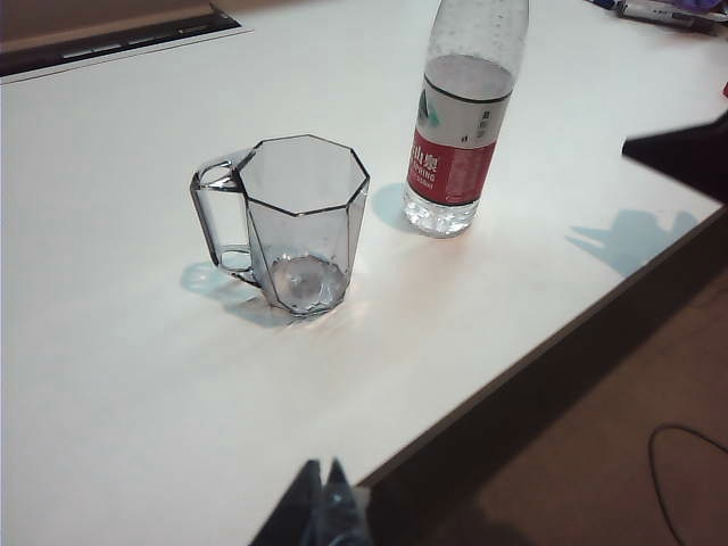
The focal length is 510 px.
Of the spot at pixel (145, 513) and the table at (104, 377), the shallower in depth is the spot at pixel (145, 513).
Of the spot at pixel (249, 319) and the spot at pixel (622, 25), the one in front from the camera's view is the spot at pixel (249, 319).
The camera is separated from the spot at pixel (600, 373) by 1.28 meters.
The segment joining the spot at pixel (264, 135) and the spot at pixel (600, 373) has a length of 1.08 meters.
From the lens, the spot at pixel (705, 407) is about 1.24 meters away.
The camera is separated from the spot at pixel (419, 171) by 0.40 meters.
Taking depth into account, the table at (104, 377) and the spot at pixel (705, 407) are 1.35 meters apart.
